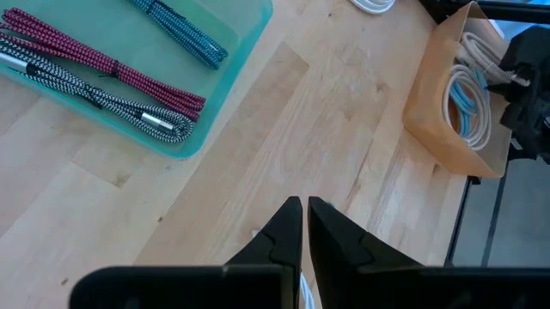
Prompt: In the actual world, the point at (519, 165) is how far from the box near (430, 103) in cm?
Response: around 209.6 centimetres

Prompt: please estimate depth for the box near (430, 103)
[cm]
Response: around 41.3 centimetres

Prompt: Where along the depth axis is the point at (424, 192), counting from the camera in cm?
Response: around 45.6 centimetres

